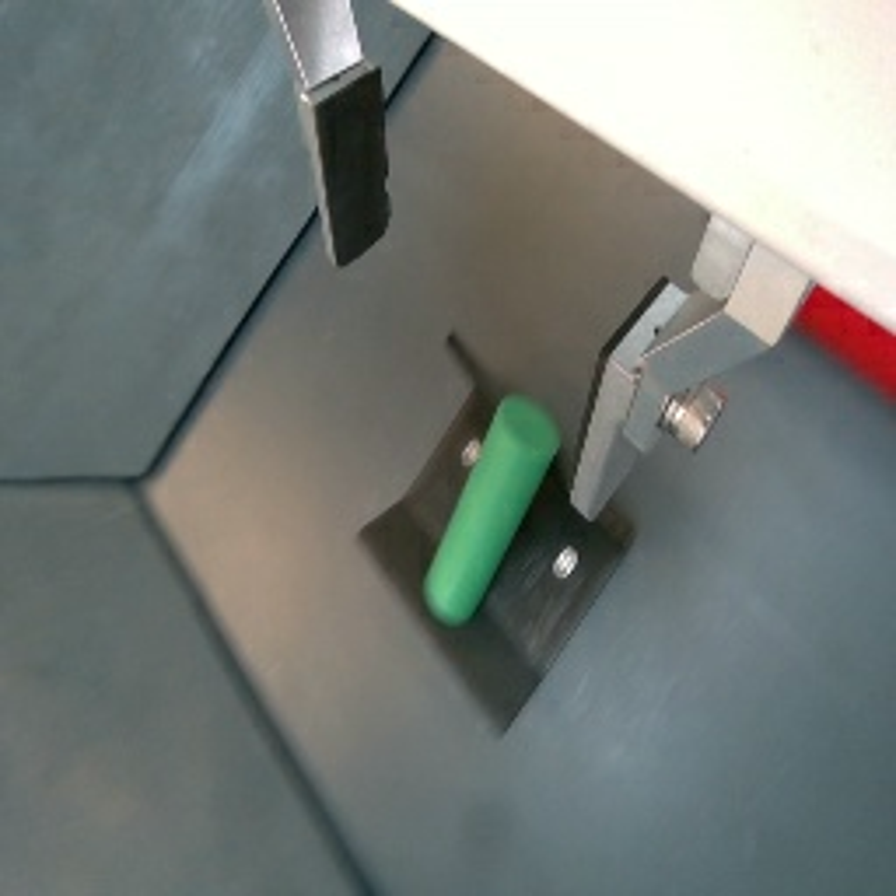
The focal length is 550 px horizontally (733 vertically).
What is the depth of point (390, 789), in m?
0.337
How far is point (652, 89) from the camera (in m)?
0.076
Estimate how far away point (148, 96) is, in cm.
36.6
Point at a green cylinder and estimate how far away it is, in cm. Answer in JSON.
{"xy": [519, 442], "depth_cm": 25.3}
